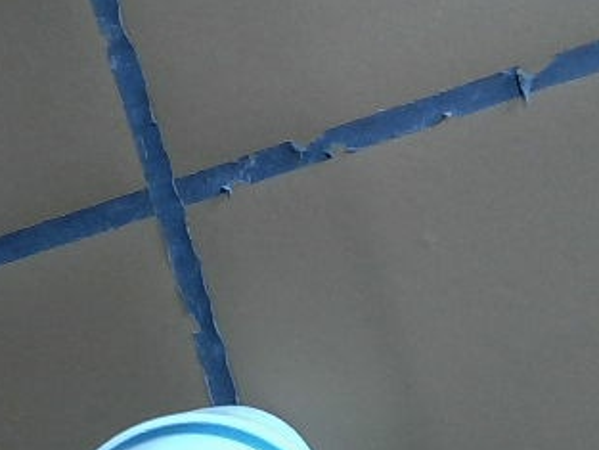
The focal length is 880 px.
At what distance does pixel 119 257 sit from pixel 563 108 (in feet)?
0.53

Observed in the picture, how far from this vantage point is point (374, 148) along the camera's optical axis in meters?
0.31

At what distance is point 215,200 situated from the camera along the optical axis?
311 mm

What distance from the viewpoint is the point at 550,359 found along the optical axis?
0.979ft

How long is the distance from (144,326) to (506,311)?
0.411 ft

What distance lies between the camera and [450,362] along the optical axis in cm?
30.1

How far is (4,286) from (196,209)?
76 millimetres

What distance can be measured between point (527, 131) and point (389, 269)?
66 millimetres

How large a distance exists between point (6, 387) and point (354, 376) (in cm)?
12.5

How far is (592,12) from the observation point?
303 mm

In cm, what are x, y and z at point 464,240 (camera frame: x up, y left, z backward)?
(-0.5, -5.6, -30.3)

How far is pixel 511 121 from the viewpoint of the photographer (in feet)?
1.00

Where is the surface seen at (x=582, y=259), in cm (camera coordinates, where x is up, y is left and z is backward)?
(-1.2, -9.5, -29.9)

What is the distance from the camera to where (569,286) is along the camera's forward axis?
29.9cm

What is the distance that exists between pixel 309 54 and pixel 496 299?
0.11 metres

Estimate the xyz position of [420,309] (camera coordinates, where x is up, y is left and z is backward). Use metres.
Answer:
(-0.029, -0.041, -0.303)

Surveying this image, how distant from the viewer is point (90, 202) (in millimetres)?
314

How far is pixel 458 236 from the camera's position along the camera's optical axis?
30.3 cm
